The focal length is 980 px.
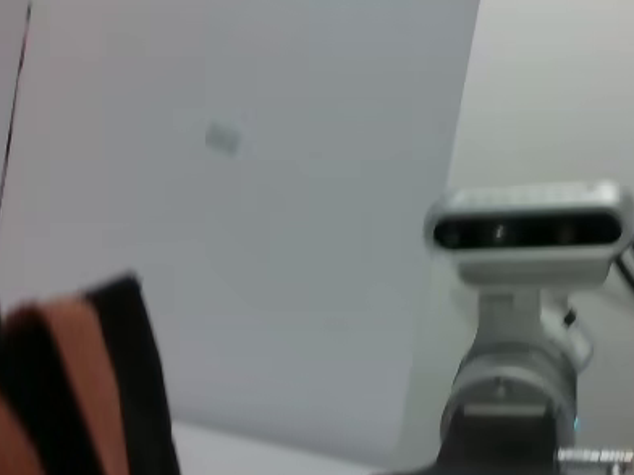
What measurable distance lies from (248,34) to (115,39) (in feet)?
0.413

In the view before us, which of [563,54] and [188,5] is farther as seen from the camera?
[563,54]

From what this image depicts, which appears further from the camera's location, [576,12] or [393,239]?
[576,12]

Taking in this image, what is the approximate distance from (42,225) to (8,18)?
0.194 meters

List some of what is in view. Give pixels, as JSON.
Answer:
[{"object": "bag", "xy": [115, 466]}]

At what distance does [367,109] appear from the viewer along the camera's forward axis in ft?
2.978

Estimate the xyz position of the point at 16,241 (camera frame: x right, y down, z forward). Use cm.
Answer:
(-28.6, 0.4, 93.8)

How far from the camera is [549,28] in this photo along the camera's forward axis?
162.8 centimetres

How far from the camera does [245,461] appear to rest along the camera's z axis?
820 millimetres

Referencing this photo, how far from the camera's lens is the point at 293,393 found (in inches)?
36.77

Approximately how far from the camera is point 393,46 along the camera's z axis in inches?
35.41

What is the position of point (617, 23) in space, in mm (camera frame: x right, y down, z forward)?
(485, -348, 1619)

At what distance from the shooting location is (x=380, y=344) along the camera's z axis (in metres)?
0.927

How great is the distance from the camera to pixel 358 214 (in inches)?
36.12

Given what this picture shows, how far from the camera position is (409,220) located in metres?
0.913

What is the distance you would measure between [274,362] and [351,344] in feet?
0.249

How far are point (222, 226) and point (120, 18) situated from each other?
217mm

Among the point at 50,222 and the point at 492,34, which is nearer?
the point at 50,222
